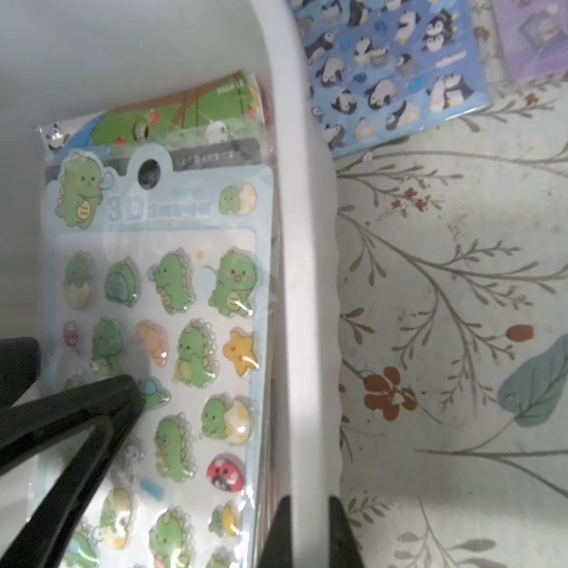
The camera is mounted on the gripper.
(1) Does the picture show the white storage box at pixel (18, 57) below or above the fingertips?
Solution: above
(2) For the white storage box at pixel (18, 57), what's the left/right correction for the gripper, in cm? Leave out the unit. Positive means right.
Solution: -8.6
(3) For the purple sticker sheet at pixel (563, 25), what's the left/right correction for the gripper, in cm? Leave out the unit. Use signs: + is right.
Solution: 8.6
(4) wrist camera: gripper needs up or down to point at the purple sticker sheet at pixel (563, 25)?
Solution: up
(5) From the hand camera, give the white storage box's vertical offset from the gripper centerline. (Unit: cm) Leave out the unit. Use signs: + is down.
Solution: -10.1
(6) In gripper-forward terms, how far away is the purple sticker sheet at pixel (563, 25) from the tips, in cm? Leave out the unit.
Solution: 9.4
